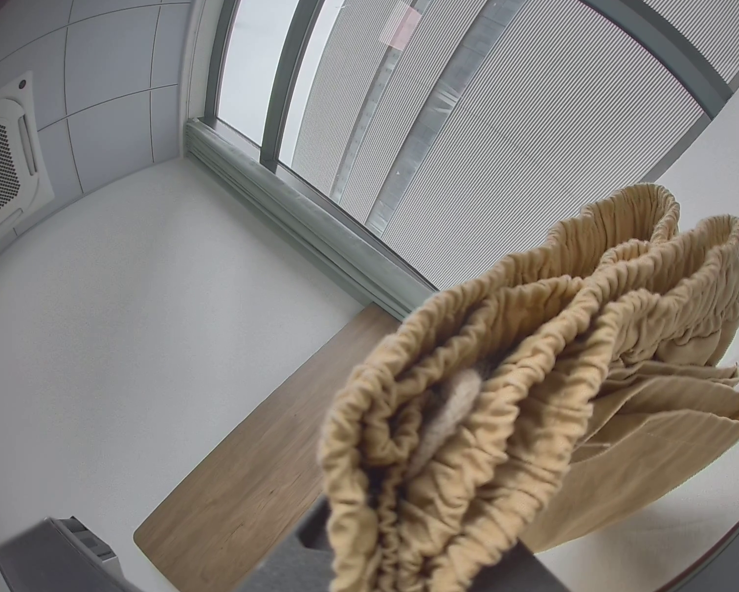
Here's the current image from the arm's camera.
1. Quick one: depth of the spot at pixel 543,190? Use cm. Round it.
74 cm from the camera.
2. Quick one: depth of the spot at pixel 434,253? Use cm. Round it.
116 cm from the camera.
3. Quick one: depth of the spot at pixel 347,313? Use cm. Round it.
135 cm from the camera.
